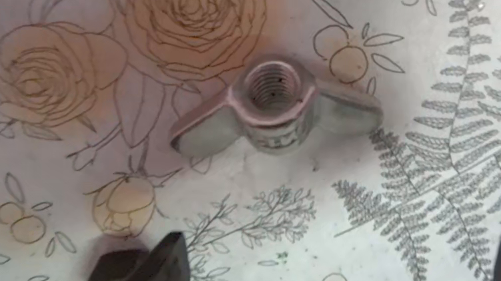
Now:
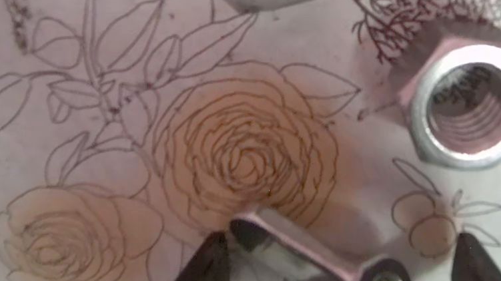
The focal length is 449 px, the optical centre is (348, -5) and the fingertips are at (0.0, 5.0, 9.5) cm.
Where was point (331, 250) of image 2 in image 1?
[257, 62]
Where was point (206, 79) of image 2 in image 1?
out of view
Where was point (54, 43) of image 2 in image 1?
out of view
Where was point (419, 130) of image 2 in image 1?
out of view
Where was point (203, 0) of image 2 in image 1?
out of view
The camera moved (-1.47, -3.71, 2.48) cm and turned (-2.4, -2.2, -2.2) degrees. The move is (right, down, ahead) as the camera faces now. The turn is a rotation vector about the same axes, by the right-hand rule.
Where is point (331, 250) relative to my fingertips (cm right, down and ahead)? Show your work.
Match in image 1: (257, 62)
Lens distortion: small
With the camera's turn undone = (257, 62) rotated by (2.4, 2.2, 2.2) degrees = (273, 39)
Parallax in y = 39 - 250 = -211 px
Pixels from centre = 39 - (-5) = 44 px
Depth = (focal length × move down - pixels from centre × move ahead) / parallax = (449 × (-3.71) - 44 × 2.48) / (-211) = (-1665.79 - 109.12) / (-211) = -1774.91 / (-211) = 8.4 cm
Right of the camera ≈ -0.3 cm
Down from the camera ≈ 4.5 cm
Offset = (right, down, depth) - fingertips = (-0.3, 4.5, 8.4) - (0.0, 5.0, 9.5) = (-0.3, -0.5, -1.1) cm
Would closing now pinch that exact spot? maybe
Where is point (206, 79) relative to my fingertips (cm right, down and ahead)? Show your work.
Match in image 1: out of view, so can't triangulate
Depth ≈ 8.7 cm
Right of the camera = (x - centre x) × depth / focal length = (206 - 348) × 8.7 / 449 = -2.8 cm
Down from the camera = (y - centre y) × depth / focal length = (79 - (-5)) × 8.7 / 449 = 1.6 cm
Offset = (right, down, depth) - fingertips = (-2.8, 1.6, 8.7) - (0.0, 5.0, 9.5) = (-2.8, -3.4, -0.8) cm
Would closing now pinch that exact spot? no
